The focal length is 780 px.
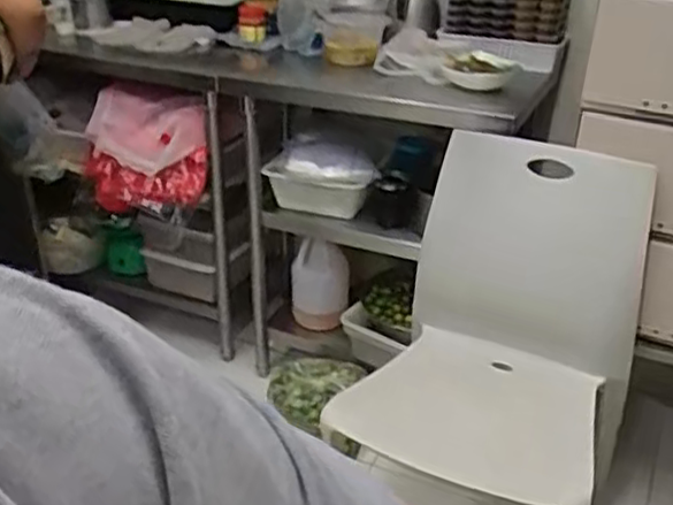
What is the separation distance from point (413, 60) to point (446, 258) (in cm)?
41.8

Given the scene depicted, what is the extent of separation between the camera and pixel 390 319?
184.1 cm

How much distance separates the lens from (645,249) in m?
1.36

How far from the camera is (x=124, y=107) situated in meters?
1.84

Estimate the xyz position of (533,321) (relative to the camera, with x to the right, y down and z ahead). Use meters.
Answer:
(0.392, 0.138, 1.558)

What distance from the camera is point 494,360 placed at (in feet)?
4.73

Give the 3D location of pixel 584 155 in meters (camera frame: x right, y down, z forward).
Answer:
(0.425, -0.165, 1.338)

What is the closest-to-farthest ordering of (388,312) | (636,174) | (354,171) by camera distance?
1. (636,174)
2. (354,171)
3. (388,312)

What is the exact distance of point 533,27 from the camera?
1.59m

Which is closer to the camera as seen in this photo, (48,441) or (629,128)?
(48,441)

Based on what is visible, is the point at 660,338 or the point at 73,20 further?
the point at 73,20

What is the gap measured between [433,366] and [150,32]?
3.484 ft

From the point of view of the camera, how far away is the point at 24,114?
1.63 m

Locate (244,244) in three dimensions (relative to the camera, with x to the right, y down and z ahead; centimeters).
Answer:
(-21.9, -1.9, 184.5)

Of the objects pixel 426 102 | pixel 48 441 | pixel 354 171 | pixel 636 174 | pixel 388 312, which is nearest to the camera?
pixel 48 441

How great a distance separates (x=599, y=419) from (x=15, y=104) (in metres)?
1.34

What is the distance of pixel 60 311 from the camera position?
21.1 centimetres

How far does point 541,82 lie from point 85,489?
1645 millimetres

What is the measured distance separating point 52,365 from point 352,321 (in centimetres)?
164.8

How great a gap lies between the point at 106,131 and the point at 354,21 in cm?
63.3

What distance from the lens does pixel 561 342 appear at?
1505mm

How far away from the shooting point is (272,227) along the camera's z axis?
1.88m
